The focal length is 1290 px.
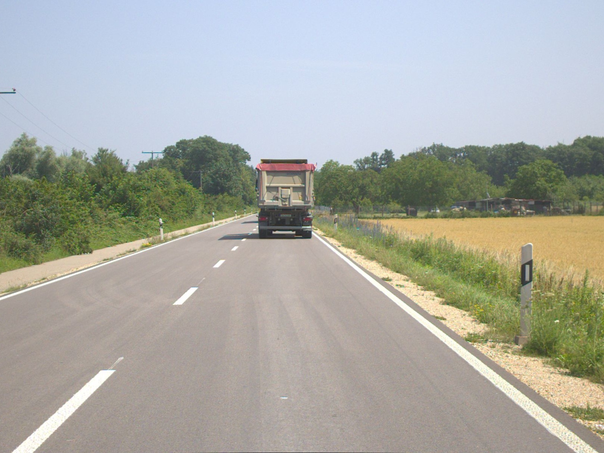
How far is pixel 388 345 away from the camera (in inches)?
563

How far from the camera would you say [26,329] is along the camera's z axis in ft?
55.1

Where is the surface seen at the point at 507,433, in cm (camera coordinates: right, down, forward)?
(139, 140, 879)

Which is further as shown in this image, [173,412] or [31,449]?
[173,412]

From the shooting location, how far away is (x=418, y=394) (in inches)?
415

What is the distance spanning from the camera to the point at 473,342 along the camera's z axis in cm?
1446

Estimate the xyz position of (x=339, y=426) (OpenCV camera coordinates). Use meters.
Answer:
(0.26, 1.38, 9.04)

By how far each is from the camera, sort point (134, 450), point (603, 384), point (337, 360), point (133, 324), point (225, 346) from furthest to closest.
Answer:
point (133, 324) → point (225, 346) → point (337, 360) → point (603, 384) → point (134, 450)

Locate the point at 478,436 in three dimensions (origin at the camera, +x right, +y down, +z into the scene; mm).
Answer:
(1168, 1384, 8587)

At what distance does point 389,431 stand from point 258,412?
1.21 metres

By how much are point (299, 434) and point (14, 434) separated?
1.92 meters

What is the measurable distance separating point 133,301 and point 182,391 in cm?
1036

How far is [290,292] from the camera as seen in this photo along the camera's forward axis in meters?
22.4

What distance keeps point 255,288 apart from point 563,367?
11.3 meters

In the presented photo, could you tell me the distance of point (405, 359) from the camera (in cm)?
1287

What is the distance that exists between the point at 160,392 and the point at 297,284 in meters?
14.3

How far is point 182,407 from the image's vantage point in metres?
9.80

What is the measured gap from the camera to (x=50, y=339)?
15258 mm

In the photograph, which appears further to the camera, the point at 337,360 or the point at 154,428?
the point at 337,360

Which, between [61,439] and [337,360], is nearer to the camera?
[61,439]

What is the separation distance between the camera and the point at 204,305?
19.5 meters

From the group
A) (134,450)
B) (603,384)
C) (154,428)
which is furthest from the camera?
(603,384)

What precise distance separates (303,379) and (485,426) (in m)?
2.77
